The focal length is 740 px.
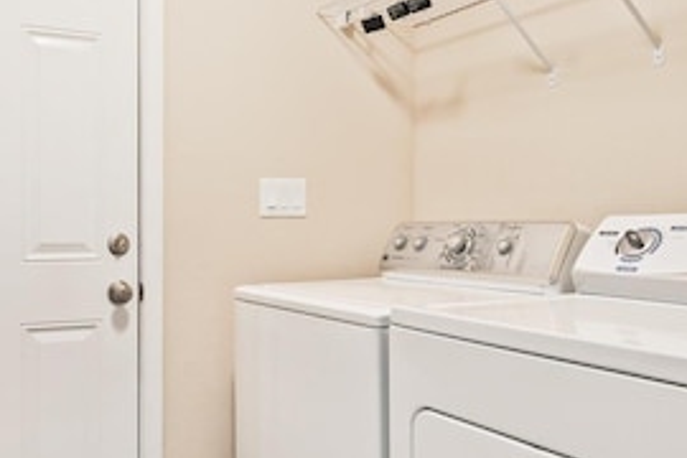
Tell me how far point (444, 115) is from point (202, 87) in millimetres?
840

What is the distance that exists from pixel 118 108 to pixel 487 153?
115 centimetres

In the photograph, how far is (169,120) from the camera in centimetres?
215

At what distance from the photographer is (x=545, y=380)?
3.92 ft

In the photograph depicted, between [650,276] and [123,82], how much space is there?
1.42 m

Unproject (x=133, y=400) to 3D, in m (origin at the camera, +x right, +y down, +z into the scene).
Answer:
(-0.62, 0.50, 2.09)

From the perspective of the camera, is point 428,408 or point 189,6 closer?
point 428,408

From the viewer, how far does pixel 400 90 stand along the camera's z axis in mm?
2656

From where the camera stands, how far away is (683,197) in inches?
75.2

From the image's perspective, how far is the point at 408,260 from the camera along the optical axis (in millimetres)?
2364

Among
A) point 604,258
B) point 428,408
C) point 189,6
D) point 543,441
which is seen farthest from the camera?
point 189,6

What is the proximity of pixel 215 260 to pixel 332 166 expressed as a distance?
529mm

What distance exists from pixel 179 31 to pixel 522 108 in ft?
3.43

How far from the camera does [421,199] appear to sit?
2.65 m

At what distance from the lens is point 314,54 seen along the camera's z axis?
2449 millimetres

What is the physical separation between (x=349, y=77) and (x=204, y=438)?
1.27 meters

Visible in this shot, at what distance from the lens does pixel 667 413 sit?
1042 mm

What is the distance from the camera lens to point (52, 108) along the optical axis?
6.40 feet

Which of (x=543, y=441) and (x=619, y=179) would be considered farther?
(x=619, y=179)

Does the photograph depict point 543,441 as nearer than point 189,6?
Yes

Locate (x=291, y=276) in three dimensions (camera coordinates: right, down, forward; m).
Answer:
(-0.18, 0.15, 2.39)

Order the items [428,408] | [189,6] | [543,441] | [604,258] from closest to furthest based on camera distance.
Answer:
[543,441]
[428,408]
[604,258]
[189,6]

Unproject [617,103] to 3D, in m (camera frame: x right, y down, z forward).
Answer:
(0.69, -0.32, 2.05)
